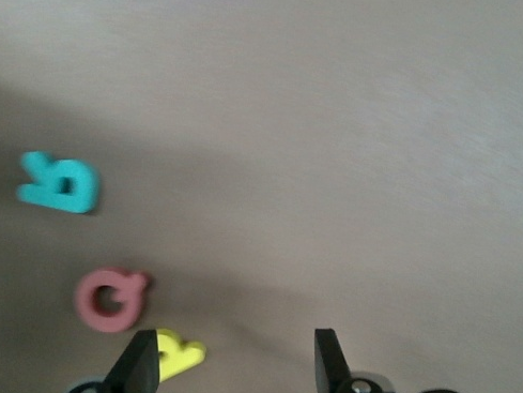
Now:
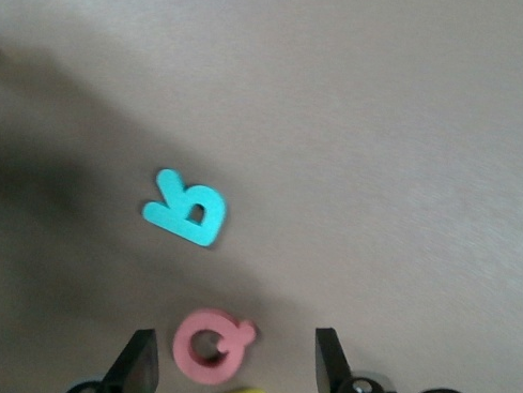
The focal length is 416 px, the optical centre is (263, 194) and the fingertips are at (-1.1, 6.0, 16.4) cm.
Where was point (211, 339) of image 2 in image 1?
[109, 292]
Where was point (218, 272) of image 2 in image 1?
[99, 234]
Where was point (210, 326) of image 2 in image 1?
[105, 282]
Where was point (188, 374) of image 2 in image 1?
[92, 325]
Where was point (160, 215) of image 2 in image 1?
[30, 193]
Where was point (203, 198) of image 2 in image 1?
[71, 171]
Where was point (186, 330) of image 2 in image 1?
[84, 289]
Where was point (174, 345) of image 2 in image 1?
[74, 303]
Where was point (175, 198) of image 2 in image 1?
[42, 175]
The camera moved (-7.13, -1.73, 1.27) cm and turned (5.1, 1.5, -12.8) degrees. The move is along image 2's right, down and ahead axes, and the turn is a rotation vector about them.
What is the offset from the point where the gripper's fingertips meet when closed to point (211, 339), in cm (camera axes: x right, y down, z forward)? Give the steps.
Match in image 1: (109, 292)
Lens distortion: small
Without the rotation = (109, 292) rotated by (-5.1, -1.5, 12.8) degrees = (70, 294)
Shift in x = 70 - 211 = -141 px
Pixels from centre = 70 - 263 = -193 px
Depth = (focal length × move right - pixels from centre × move ahead) / shift = (416 × (-7.13) - (-193) × 1.27) / (-141) = (-2966.08 - (-245.11)) / (-141) = -2720.97 / (-141) = 19.3 cm
Right of the camera = (x - centre x) × depth / focal length = (211 - 263) × 19.3 / 416 = -2.4 cm
Down from the camera = (y - centre y) × depth / focal length = (339 - 194) × 19.3 / 416 = 6.7 cm
Offset = (right, down, depth) - fingertips = (-2.4, 6.7, 19.3) - (-1.1, 6.0, 16.4) = (-1.3, 0.7, 2.9) cm
Between the fingers? no
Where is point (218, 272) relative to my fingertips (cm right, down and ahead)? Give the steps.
Match in image 1: (99, 234)
Lens distortion: small
Without the rotation = (99, 234) rotated by (-5.1, -1.5, 12.8) degrees = (76, 233)
Shift in x = 76 - 218 = -142 px
Pixels from centre = 76 - 263 = -187 px
Depth = (focal length × move right - pixels from centre × move ahead) / shift = (416 × (-7.13) - (-187) × 1.27) / (-142) = (-2966.08 - (-237.49)) / (-142) = -2728.59 / (-142) = 19.2 cm
Right of the camera = (x - centre x) × depth / focal length = (218 - 263) × 19.2 / 416 = -2.1 cm
Down from the camera = (y - centre y) × depth / focal length = (272 - 194) × 19.2 / 416 = 3.6 cm
Offset = (right, down, depth) - fingertips = (-2.1, 3.6, 19.2) - (-1.1, 6.0, 16.4) = (-1.0, -2.4, 2.8) cm
Between the fingers? no
